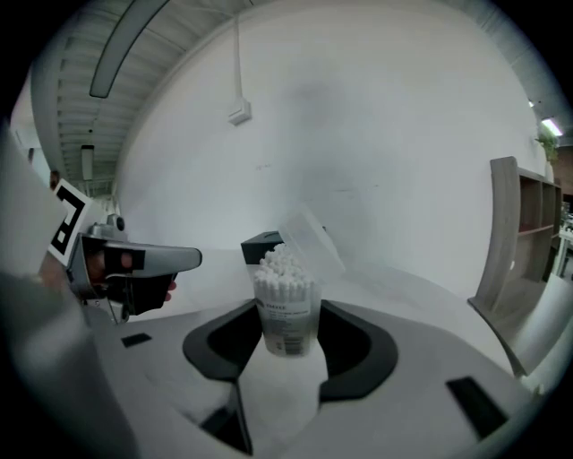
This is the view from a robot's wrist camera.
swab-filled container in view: true
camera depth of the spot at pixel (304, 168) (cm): 42.4
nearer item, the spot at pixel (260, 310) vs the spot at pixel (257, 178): spot at pixel (260, 310)
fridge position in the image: not in frame
